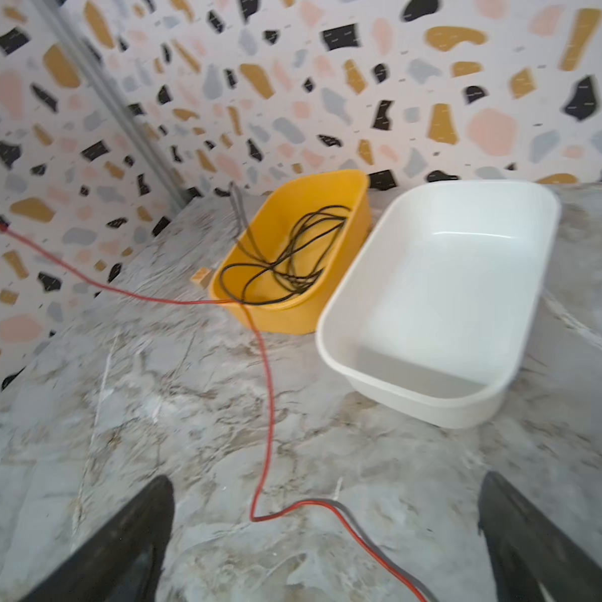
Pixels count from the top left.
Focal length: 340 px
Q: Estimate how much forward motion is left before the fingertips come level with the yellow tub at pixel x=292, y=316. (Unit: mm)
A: 252 mm in the pointing direction.
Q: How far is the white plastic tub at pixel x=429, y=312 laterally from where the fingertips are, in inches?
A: Around 4.4 in right.
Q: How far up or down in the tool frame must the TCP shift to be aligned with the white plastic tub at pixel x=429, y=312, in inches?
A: Go 3.3 in down.
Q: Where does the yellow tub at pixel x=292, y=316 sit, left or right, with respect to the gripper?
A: Confirmed: left.
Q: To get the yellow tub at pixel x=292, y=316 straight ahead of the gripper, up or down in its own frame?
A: Go down.
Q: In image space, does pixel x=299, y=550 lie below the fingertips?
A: Yes.
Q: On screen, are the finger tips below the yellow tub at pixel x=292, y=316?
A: Yes.
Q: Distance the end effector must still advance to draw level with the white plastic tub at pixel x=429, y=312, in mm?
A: 245 mm.
